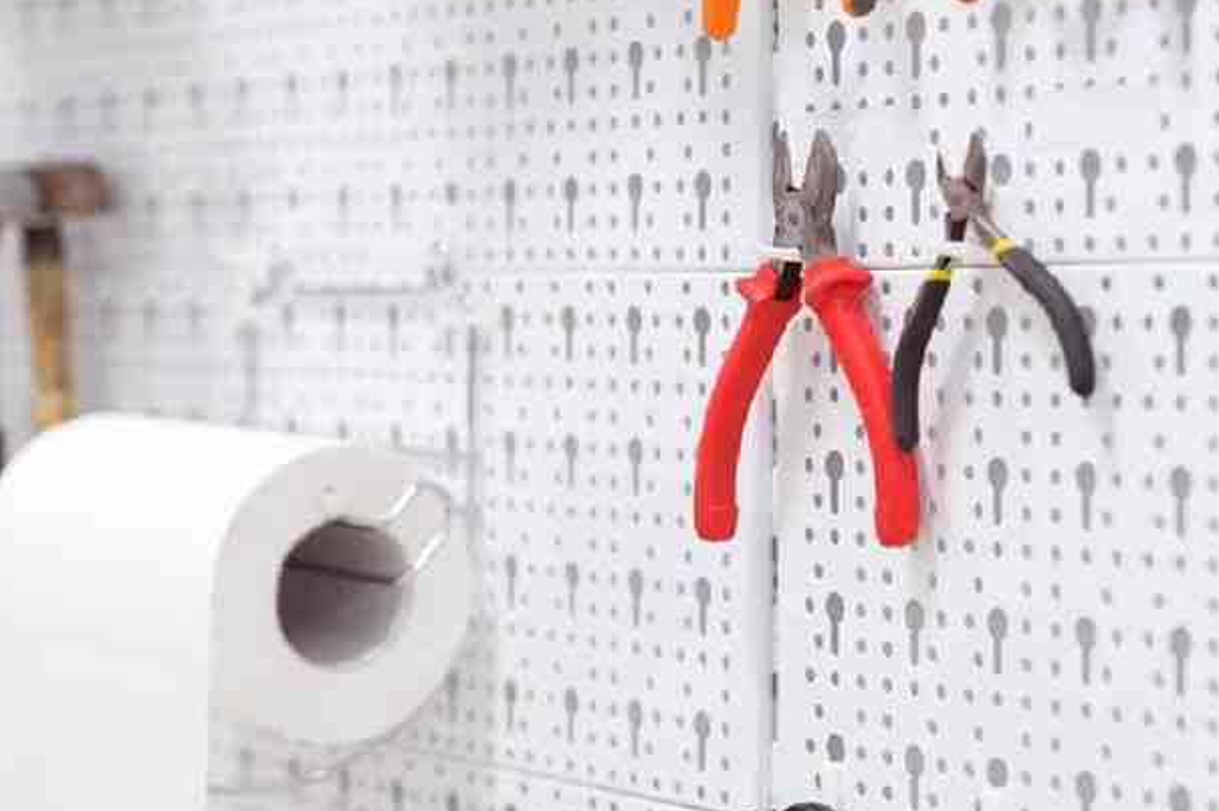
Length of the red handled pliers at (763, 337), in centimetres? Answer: About 17.5cm
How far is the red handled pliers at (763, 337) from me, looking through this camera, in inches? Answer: About 58.8in
